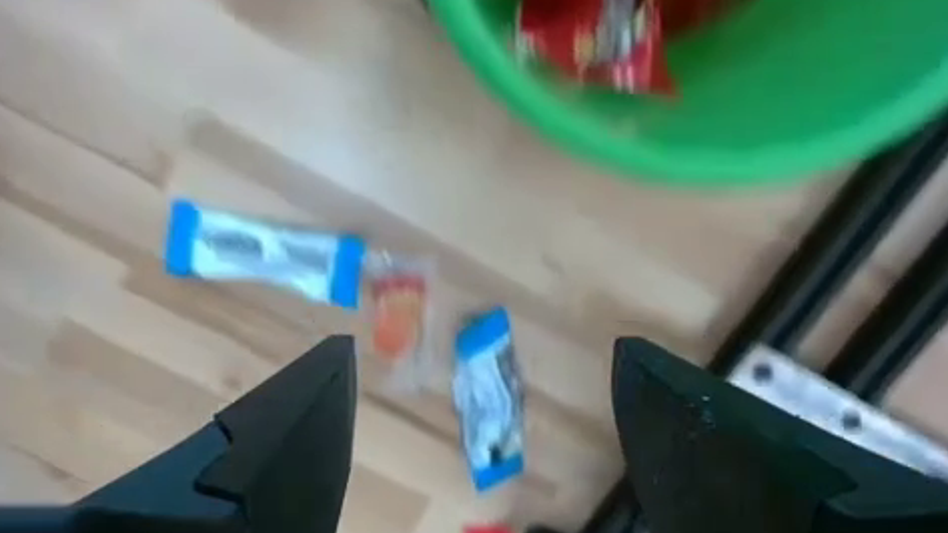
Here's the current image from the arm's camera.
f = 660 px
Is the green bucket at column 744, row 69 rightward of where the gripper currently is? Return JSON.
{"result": true}

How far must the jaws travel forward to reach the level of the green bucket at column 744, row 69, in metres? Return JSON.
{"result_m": 0.135}

